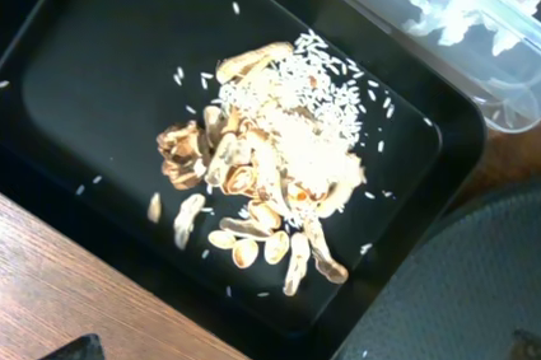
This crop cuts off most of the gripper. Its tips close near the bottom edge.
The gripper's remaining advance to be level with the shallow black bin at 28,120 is 17.9 centimeters.
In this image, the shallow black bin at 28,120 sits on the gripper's left.
